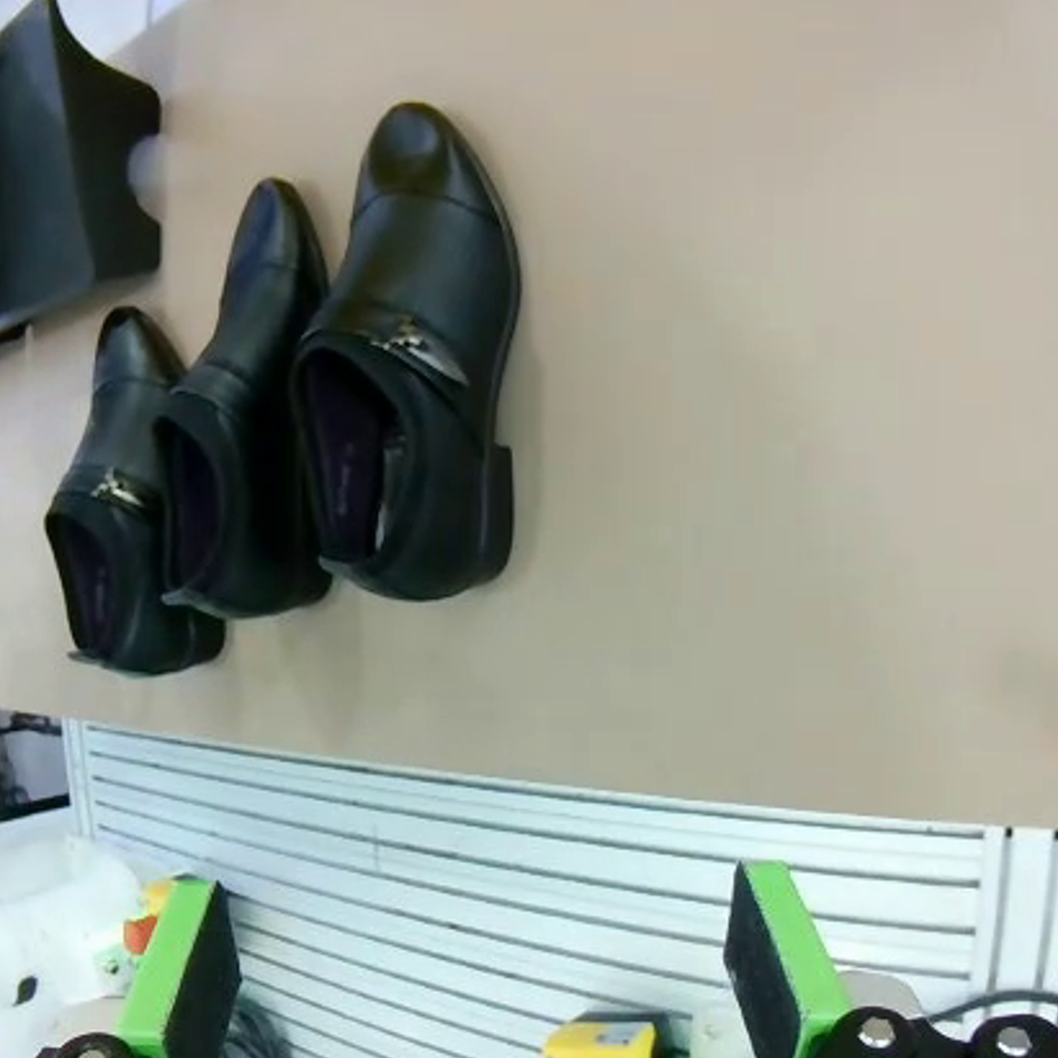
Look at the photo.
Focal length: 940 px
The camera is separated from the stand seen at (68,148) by 22.6 in.
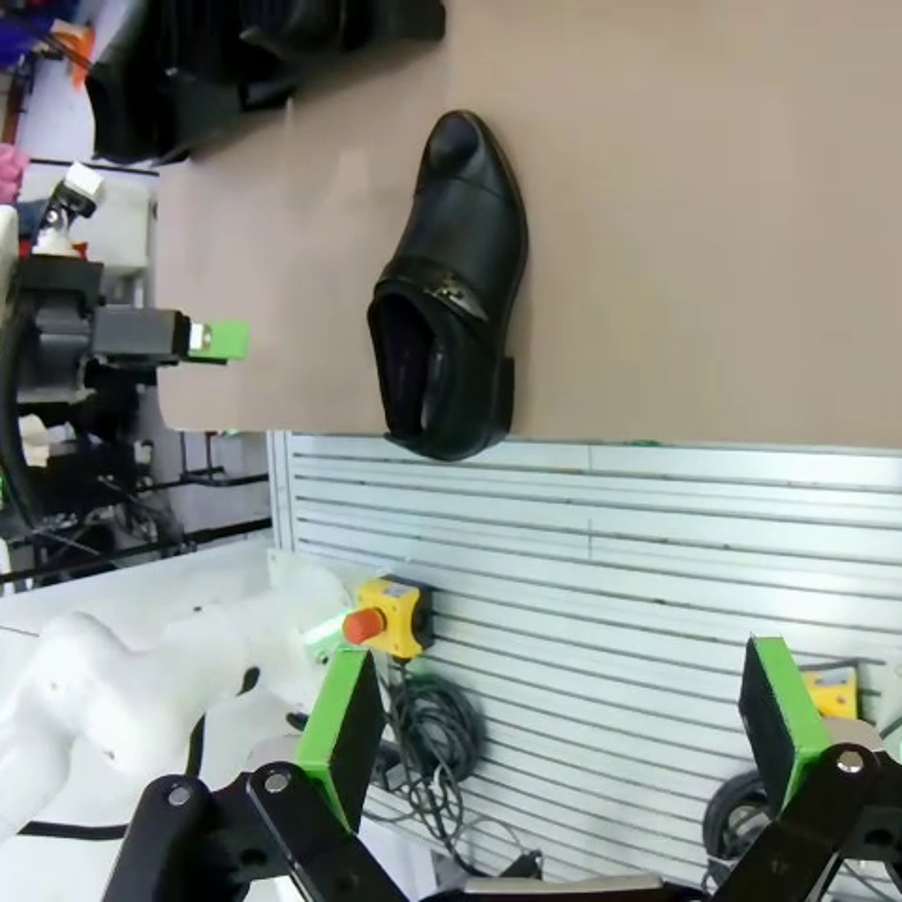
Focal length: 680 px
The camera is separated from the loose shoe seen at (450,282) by 18.0 in.
